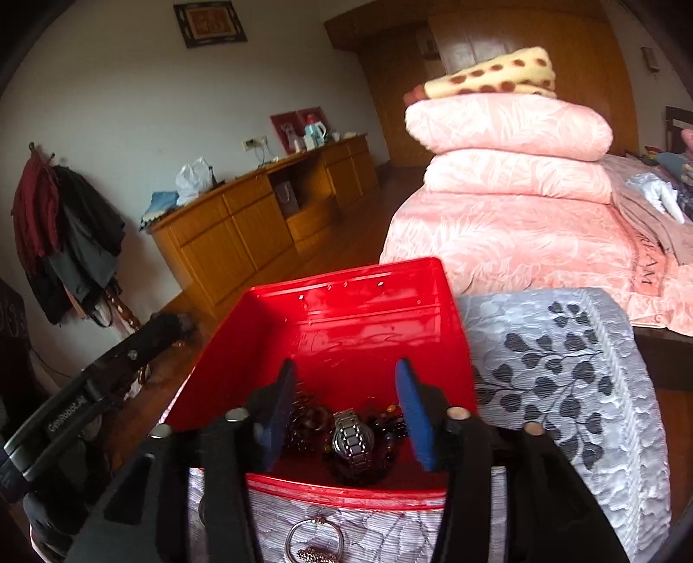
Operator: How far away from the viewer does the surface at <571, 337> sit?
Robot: 0.7 feet.
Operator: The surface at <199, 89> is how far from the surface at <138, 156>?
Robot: 2.5 feet.
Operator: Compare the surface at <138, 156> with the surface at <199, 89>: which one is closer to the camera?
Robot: The surface at <138, 156>.
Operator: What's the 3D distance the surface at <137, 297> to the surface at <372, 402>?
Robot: 6.1 feet.
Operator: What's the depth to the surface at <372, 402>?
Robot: 0.8 feet.
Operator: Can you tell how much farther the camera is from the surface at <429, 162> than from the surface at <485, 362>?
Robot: 10.3 feet.
